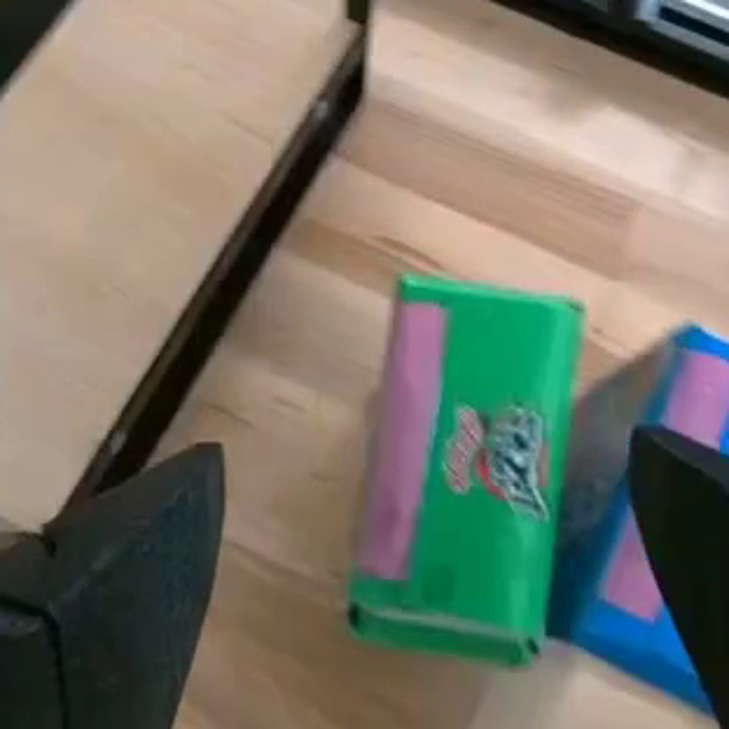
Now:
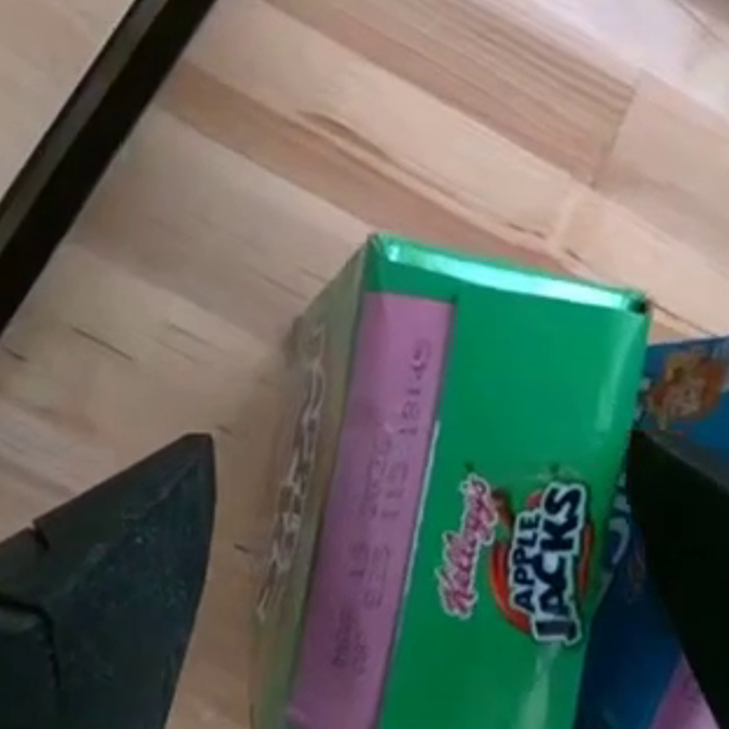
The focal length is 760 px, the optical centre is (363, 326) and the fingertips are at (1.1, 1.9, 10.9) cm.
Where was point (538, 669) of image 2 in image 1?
[513, 523]
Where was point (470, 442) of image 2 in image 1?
[462, 388]
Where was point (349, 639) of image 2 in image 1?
[392, 511]
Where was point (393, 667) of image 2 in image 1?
[419, 523]
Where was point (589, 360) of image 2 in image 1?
[535, 337]
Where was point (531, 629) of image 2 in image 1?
[507, 500]
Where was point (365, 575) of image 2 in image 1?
[399, 470]
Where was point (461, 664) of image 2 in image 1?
[462, 520]
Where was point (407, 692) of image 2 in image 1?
[431, 543]
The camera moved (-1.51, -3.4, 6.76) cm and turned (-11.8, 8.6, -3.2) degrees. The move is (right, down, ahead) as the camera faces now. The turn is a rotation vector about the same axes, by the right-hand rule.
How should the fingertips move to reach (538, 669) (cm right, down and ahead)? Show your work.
Match in image 1: (513, 523)
Lens distortion: small
Corrected for the turn = (513, 523) rotated by (11.8, -8.6, 3.2) degrees = (388, 365)
Shift in y = 365 − 669 = -304 px
Pixels from centre = 365 − 326 = 39 px
Depth = (focal length × move down − pixels from centre × move ahead) / shift = (760 × (-3.4) − 39 × 6.76) / (-304) = (-2584 − 263.64) / (-304) = -2847.64 / (-304) = 9.4 cm
Right of the camera = (x − centre x) × depth / focal length = (538 − 363) × 9.4 / 760 = 2.2 cm
Down from the camera = (y − centre y) × depth / focal length = (669 − 326) × 9.4 / 760 = 4.2 cm
From the fingertips = (right, down, depth) − fingertips = (2.2, 4.2, 9.4) − (1.1, 1.9, 10.9) = (1.1, 2.3, -1.5) cm
Between the fingers? maybe
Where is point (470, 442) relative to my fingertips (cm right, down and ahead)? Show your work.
Match in image 1: (462, 388)
Lens distortion: small
Corrected for the turn = (462, 388) rotated by (11.8, -8.6, 3.2) degrees = (348, 233)
Shift in y = 233 − 442 = -209 px
Pixels from centre = 233 − 326 = -93 px
Depth = (focal length × move down − pixels from centre × move ahead) / shift = (760 × (-3.4) − (-93) × 6.76) / (-209) = (-2584 − (-628.68)) / (-209) = -1955.32 / (-209) = 9.4 cm
Right of the camera = (x − centre x) × depth / focal length = (470 − 363) × 9.4 / 760 = 1.3 cm
Down from the camera = (y − centre y) × depth / focal length = (442 − 326) × 9.4 / 760 = 1.4 cm
From the fingertips = (right, down, depth) − fingertips = (1.3, 1.4, 9.4) − (1.1, 1.9, 10.9) = (0.2, -0.5, -1.5) cm
Between the fingers? yes
